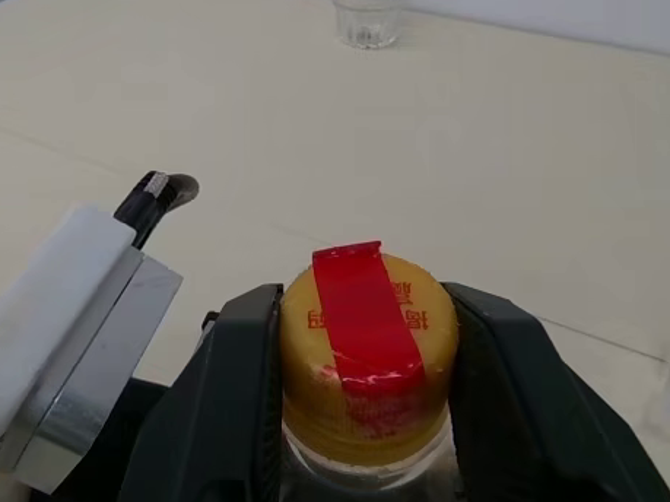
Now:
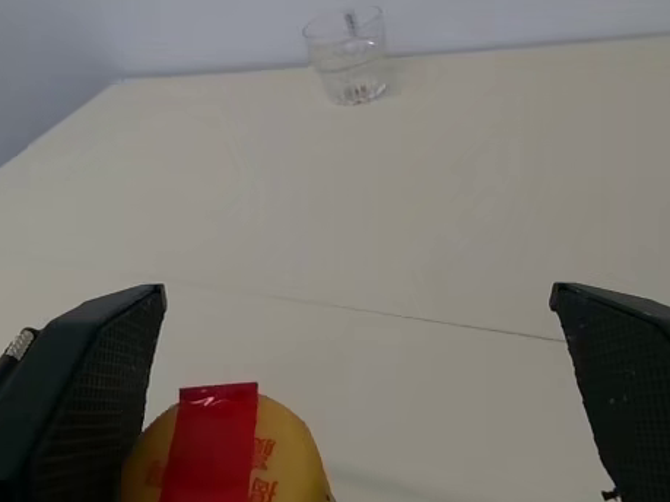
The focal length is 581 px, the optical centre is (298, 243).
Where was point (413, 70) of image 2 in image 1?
[425, 29]
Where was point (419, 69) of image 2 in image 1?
[431, 29]
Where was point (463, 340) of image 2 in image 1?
hidden
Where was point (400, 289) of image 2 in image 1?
[398, 240]
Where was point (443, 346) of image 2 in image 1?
hidden
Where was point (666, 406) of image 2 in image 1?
on the gripper
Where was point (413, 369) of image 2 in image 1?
hidden
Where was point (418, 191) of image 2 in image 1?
[421, 150]
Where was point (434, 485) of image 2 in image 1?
hidden
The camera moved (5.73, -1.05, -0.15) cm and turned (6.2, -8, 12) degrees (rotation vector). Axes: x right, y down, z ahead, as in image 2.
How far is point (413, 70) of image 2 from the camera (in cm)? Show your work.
Same point in image 1: (425, 29)
Lens distortion: small
With the camera's turn undone = (425, 29) rotated by (-6.2, 8, -12) degrees = (465, 62)
Shift in x = 465 − 413 = 52 px
Pixels from centre = 465 − 298 = 167 px
Depth = (focal length × move right − pixels from centre × move ahead) ÷ shift = (581 × 5.73 − 167 × (-0.15)) ÷ 52 = (3329.13 − (-25.05)) ÷ 52 = 3354.18 ÷ 52 = 64.5 cm
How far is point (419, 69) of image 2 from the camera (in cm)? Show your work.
Same point in image 1: (431, 29)
Lens distortion: small
With the camera's turn undone = (431, 29) rotated by (-6.2, 8, -12) degrees = (471, 60)
Shift in x = 471 − 419 = 52 px
Pixels from centre = 471 − 298 = 173 px
Depth = (focal length × move right − pixels from centre × move ahead) ÷ shift = (581 × 5.73 − 173 × (-0.15)) ÷ 52 = (3329.13 − (-25.95)) ÷ 52 = 3355.08 ÷ 52 = 64.5 cm
